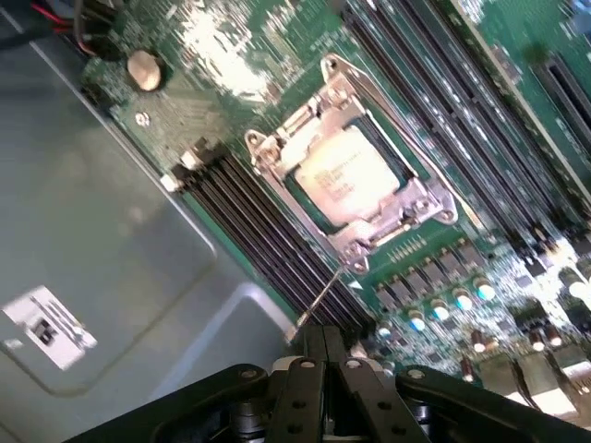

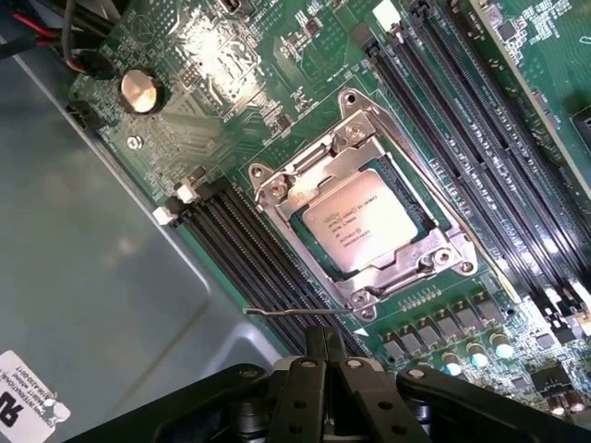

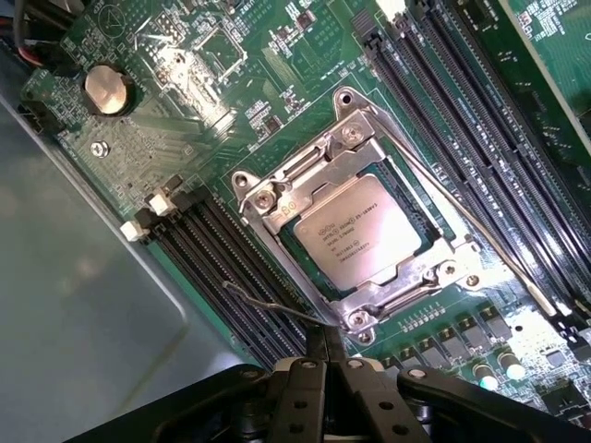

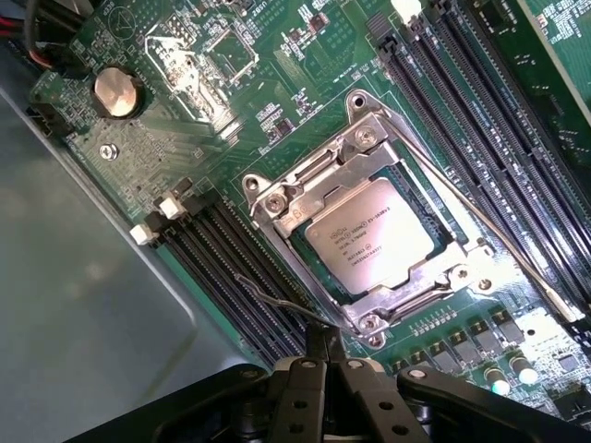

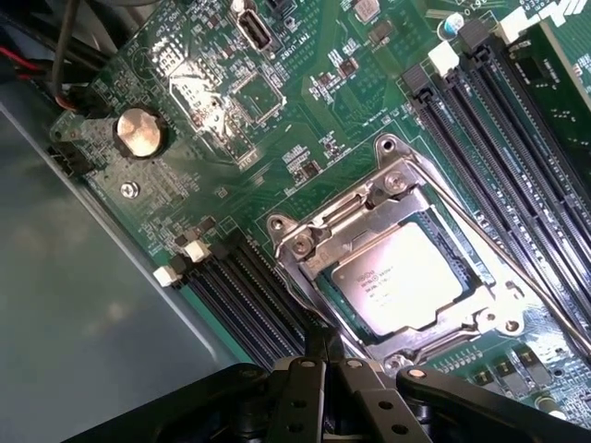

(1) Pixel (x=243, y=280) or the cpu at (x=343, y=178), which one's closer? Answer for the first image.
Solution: cpu at (x=343, y=178)
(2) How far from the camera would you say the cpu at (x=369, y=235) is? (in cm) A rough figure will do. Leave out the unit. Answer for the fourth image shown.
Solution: 15
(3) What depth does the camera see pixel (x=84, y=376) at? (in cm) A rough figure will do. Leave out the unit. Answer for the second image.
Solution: 13
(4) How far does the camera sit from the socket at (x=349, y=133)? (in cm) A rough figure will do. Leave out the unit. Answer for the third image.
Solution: 14
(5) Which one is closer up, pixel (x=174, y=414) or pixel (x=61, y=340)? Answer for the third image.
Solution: pixel (x=174, y=414)
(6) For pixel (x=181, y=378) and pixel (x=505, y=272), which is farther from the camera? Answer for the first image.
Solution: pixel (x=505, y=272)
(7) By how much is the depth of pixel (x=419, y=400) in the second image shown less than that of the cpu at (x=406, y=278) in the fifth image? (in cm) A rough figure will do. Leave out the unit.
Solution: 5
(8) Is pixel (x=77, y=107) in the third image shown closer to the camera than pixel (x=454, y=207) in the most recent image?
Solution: no
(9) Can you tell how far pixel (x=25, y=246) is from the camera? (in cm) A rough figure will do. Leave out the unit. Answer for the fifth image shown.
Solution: 15
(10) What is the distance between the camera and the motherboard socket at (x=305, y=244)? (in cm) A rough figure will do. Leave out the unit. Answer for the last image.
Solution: 15
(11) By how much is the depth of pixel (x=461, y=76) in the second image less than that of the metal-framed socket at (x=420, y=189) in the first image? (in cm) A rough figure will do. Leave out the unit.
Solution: 4
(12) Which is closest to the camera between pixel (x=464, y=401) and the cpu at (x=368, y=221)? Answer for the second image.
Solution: pixel (x=464, y=401)
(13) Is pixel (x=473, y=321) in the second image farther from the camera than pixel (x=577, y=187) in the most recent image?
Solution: yes
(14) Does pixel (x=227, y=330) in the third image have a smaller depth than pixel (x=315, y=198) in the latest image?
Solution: no
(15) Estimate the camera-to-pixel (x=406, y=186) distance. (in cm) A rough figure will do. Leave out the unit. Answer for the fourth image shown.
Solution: 15
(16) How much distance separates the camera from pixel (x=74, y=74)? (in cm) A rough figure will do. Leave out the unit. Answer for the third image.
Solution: 16
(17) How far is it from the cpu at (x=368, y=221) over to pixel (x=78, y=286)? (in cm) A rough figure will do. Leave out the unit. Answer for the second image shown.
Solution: 13
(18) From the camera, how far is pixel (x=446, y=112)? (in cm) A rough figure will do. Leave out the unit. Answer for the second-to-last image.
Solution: 14
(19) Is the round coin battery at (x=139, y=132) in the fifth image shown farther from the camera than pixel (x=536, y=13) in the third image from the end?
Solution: yes
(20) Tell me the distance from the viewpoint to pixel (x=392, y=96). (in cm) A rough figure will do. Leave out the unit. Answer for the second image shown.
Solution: 15
